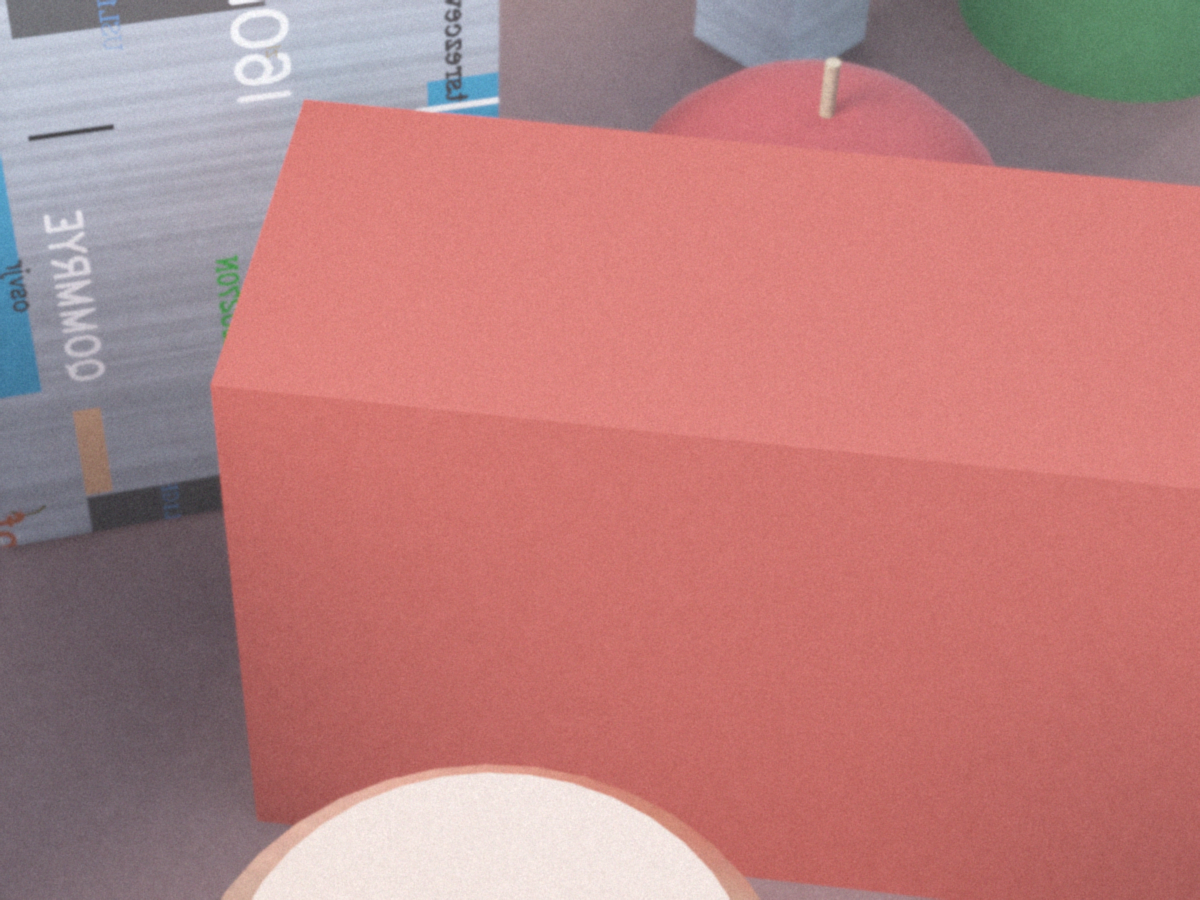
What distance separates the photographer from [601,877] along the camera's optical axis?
215 millimetres

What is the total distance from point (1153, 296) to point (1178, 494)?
36 millimetres

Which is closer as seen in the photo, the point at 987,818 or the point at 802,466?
the point at 802,466

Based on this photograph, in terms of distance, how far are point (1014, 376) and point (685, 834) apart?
0.120 meters

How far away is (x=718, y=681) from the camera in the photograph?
1.134 feet

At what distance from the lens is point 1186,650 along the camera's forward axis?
33.0 cm

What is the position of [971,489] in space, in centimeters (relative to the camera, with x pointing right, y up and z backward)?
(4.7, -0.5, -31.4)

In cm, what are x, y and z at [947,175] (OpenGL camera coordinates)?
(4.9, 3.9, -35.1)

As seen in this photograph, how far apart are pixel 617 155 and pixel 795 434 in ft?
0.196

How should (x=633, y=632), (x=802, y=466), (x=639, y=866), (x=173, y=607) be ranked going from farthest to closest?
(x=173, y=607) → (x=633, y=632) → (x=802, y=466) → (x=639, y=866)

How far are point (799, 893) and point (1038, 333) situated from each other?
0.099m

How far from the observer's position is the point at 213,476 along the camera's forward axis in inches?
16.56

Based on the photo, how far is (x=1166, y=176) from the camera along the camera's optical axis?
50.2cm

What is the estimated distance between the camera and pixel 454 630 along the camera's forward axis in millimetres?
345

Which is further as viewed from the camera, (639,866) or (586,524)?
(586,524)

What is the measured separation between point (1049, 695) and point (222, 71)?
14.9 centimetres

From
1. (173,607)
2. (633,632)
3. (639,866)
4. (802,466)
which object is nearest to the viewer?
(639,866)

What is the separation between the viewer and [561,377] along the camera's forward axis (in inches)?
12.57

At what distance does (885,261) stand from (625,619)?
6.0 centimetres

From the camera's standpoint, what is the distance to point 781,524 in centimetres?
32.2

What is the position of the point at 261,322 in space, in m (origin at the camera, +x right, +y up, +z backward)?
(-0.044, 0.017, -0.325)

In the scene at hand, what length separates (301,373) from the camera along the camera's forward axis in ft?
1.043
